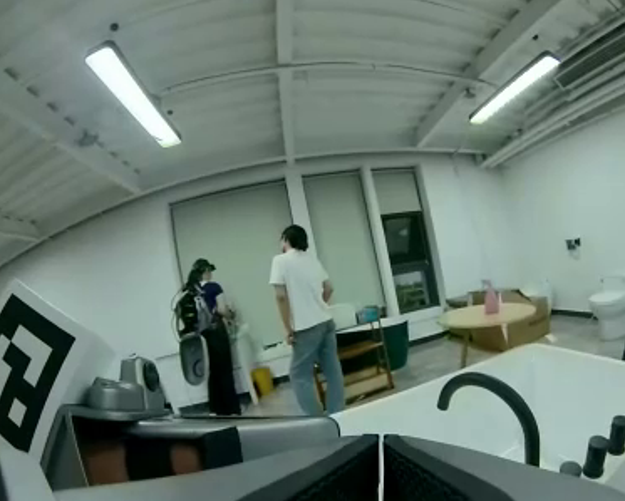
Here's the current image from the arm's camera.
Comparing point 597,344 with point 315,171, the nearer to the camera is point 597,344.
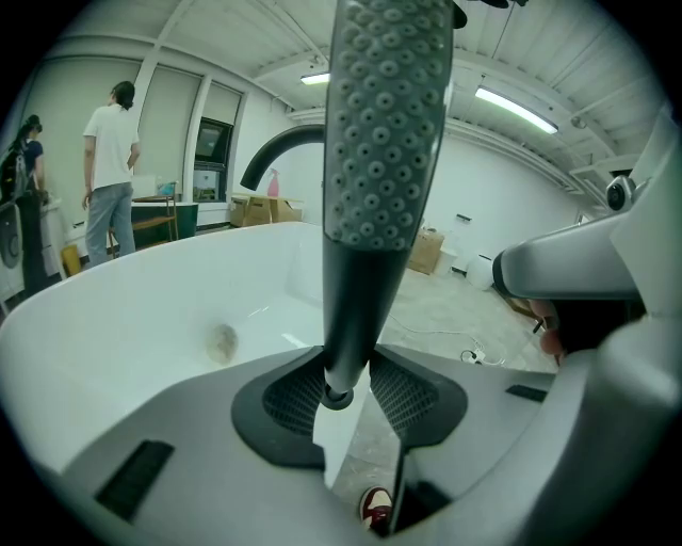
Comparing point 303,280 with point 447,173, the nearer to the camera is point 303,280.
